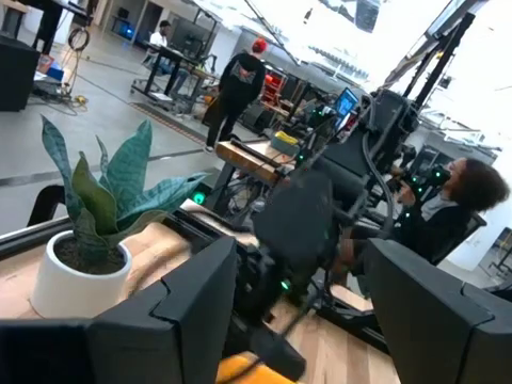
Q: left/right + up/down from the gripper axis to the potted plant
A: 234 mm left and 164 mm down
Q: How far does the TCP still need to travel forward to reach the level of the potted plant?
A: 250 mm
